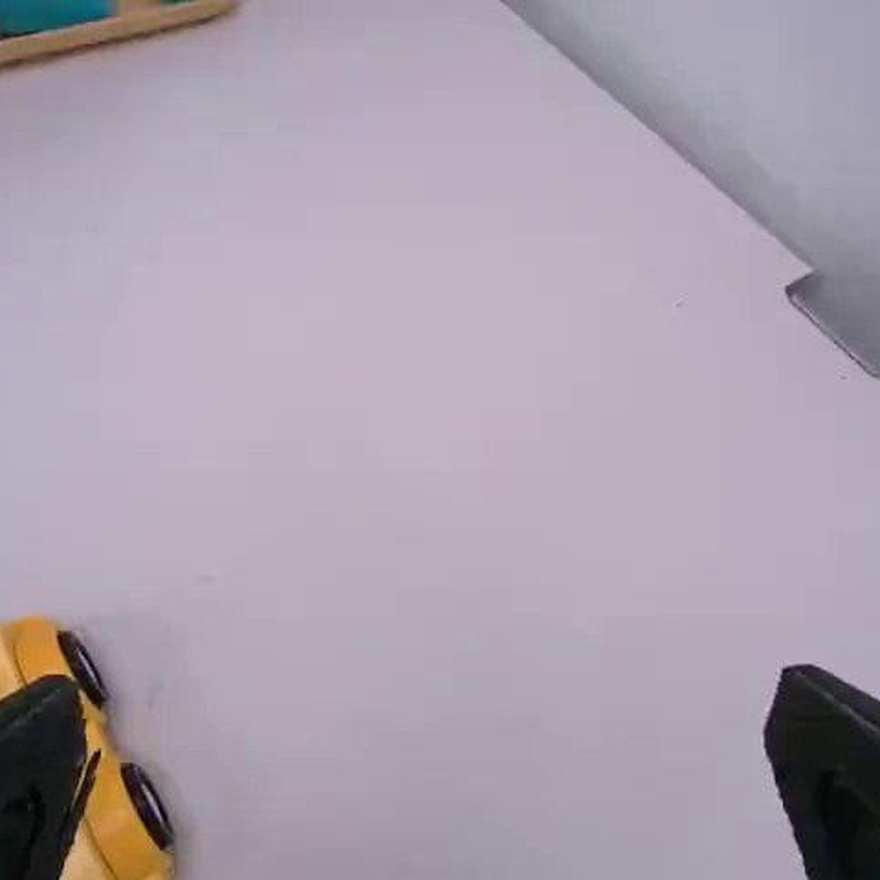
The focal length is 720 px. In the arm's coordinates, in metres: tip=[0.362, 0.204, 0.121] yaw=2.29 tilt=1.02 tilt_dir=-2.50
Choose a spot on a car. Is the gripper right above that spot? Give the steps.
Car: pixel (123, 842)
Where the gripper would land: (374, 819)
Error right in the picture ≈ -0.068 m
Error up in the picture ≈ -0.008 m
Picture right, in the arm's axes = (cos(yaw), sin(yaw)) = (cos(2.29), sin(2.29)) = (-0.659, 0.752)
Picture up, in the arm's axes = (-sin(yaw), cos(yaw)) = (-0.752, -0.659)
Move = error right × picture right + error up × picture up = -0.068 × (-0.659, 0.752) + (-0.008) × (-0.752, -0.659) = (0.051, -0.046) m
Goal = tip + move = (0.362, 0.204) + (0.051, -0.046) = (0.413, 0.158) m
Distance to move = √(0.051² + (-0.046)²) = 0.069 m
Lined up (within 0.02 m)? 0.069 ≥ 0.02, so no
